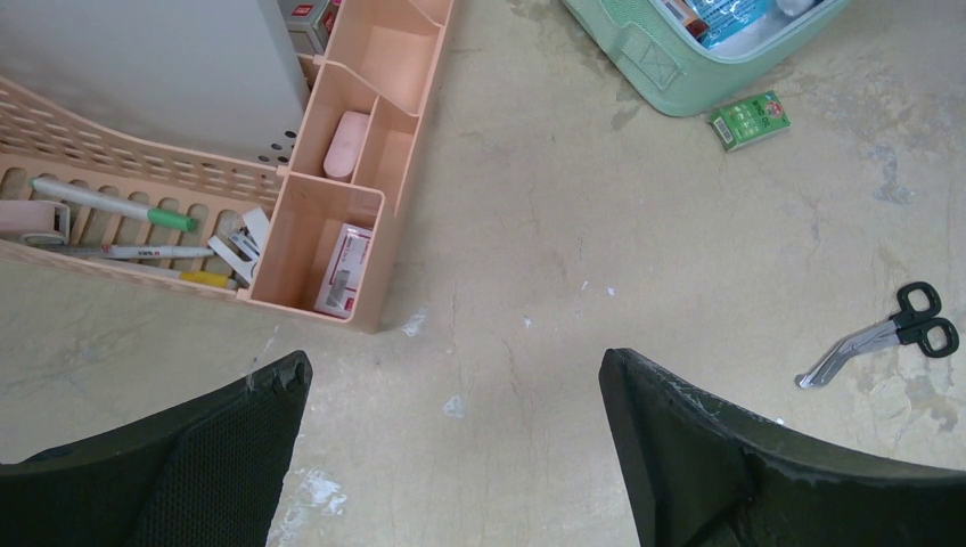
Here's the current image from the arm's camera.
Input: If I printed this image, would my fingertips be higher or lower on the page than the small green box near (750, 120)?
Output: lower
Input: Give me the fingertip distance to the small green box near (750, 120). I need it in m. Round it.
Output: approx. 0.38 meters
